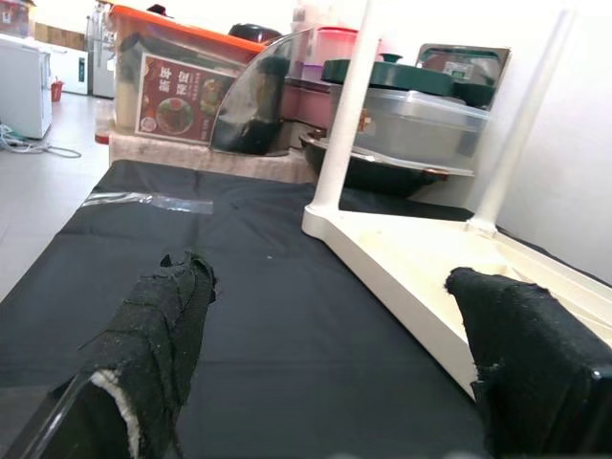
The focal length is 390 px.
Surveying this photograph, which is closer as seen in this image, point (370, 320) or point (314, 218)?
point (370, 320)

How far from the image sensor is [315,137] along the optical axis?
1.087 meters

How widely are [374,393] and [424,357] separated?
84 millimetres

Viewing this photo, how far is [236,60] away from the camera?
0.994 m

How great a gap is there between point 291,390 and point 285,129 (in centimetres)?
99.1

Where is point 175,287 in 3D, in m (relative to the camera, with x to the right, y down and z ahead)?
(-0.027, 0.012, 0.079)

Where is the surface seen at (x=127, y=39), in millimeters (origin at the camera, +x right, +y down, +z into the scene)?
(-423, -440, 894)

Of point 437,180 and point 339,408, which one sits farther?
point 437,180

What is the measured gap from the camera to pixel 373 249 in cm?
53.8

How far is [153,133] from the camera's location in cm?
97.3

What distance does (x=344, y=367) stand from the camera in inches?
12.59

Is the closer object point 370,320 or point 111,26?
point 370,320

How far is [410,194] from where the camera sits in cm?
92.2

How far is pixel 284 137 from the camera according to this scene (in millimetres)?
1184

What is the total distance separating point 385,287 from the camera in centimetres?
43.6

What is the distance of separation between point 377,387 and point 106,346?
0.280 meters
